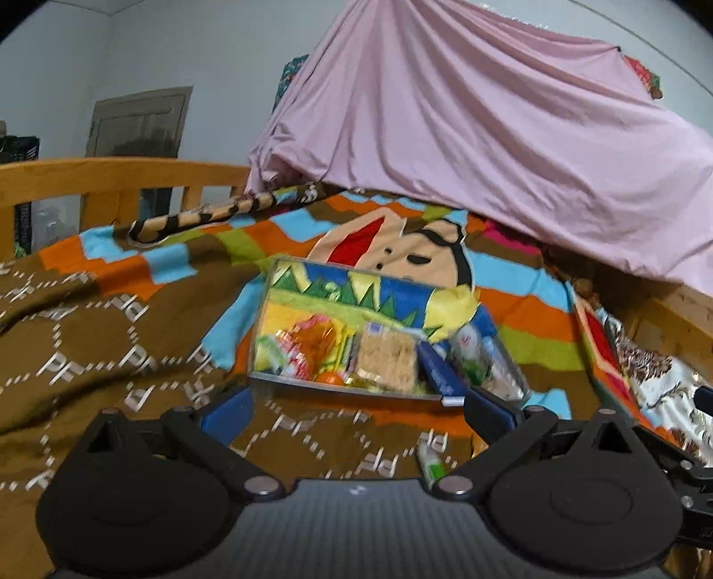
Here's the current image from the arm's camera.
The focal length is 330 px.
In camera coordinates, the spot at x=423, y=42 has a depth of 75.0 cm.
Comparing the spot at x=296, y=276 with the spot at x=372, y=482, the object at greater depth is the spot at x=296, y=276.
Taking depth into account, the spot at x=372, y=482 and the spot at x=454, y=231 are 66.4 cm apart.
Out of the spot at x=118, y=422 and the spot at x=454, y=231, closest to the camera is the spot at x=118, y=422.
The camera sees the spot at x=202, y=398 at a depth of 25.2 cm.
